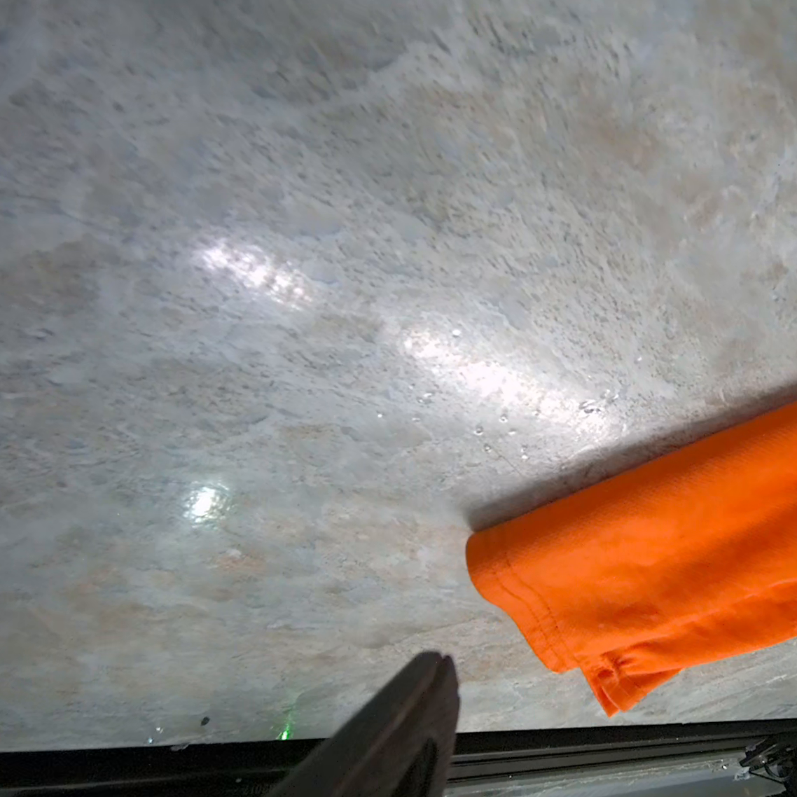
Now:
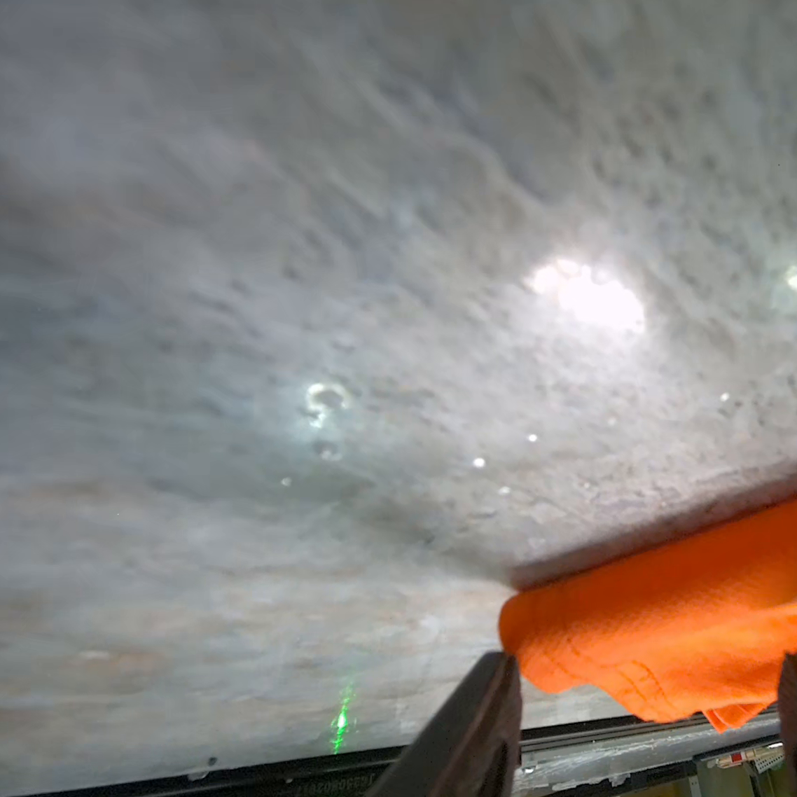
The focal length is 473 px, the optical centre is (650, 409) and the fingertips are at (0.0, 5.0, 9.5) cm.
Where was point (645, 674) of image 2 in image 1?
[546, 612]
